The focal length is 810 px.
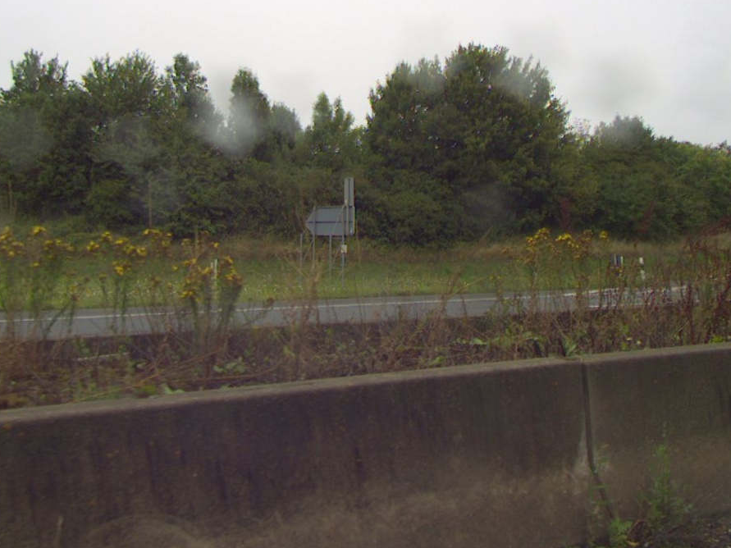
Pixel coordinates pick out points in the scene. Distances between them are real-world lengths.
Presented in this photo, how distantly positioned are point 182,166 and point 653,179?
27999 mm

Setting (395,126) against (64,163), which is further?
(395,126)

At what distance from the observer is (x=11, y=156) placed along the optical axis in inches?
1705

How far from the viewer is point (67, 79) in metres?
55.0

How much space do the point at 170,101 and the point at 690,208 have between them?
31533 mm

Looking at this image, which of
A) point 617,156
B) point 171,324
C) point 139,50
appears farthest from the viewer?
point 617,156

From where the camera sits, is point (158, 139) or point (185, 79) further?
point (185, 79)

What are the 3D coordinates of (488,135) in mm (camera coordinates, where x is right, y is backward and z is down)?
(7015, -47852, -7740)

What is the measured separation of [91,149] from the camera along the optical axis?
146 feet

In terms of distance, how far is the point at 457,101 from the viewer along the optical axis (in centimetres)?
4851

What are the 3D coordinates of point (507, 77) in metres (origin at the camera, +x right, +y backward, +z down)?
(8.18, -48.14, -11.09)

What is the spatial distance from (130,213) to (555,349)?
42.0 metres

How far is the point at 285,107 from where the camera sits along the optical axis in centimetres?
6618

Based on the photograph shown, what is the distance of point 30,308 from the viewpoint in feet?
12.8

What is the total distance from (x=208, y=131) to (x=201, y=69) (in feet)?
15.2

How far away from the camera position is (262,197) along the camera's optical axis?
4561 centimetres

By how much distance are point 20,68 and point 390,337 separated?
5485cm

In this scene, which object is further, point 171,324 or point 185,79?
point 185,79

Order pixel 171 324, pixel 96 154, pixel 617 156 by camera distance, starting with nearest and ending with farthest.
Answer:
pixel 171 324 → pixel 96 154 → pixel 617 156

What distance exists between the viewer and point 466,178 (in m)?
48.8

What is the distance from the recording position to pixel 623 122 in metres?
55.4

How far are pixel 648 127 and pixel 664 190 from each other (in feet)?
17.1

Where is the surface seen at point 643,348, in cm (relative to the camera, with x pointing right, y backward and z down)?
(144, -453, 37)
